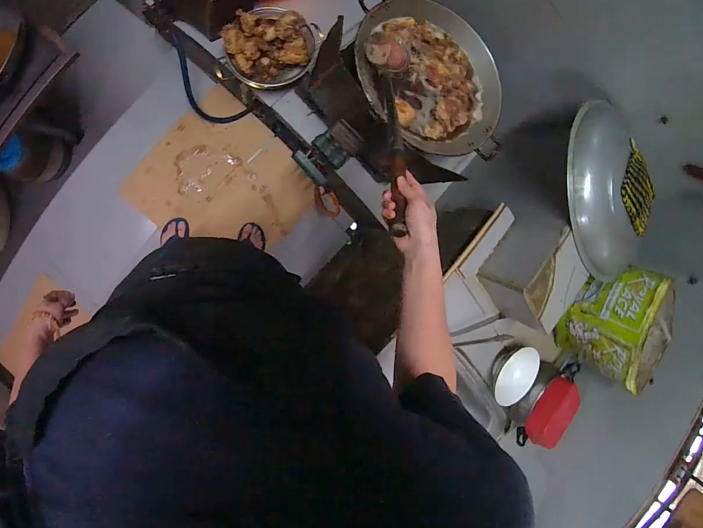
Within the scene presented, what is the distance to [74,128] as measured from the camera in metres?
0.94

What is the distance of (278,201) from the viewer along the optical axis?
4.261 feet

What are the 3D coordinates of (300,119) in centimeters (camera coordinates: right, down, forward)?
(-14.2, -44.5, 103.5)

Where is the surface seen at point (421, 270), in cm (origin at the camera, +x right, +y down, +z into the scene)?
(9.3, 0.8, 47.1)

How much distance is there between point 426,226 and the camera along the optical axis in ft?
1.57

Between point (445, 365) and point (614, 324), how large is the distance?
632mm

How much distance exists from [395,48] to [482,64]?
298mm

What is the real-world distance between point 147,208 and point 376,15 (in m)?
1.01

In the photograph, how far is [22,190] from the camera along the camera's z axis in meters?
0.83

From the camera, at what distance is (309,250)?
1357 mm

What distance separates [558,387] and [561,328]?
0.17 metres

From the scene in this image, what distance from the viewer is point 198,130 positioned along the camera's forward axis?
3.751ft

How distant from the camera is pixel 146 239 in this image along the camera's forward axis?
1144mm

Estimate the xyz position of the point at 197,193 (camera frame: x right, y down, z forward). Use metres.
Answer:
(-0.545, -0.260, 1.193)

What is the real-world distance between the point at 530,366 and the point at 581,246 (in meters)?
0.36

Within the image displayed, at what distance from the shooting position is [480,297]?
2.766 feet

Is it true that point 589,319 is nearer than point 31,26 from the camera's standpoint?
No

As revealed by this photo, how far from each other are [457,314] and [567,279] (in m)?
0.29

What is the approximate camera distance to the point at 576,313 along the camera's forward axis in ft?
2.75
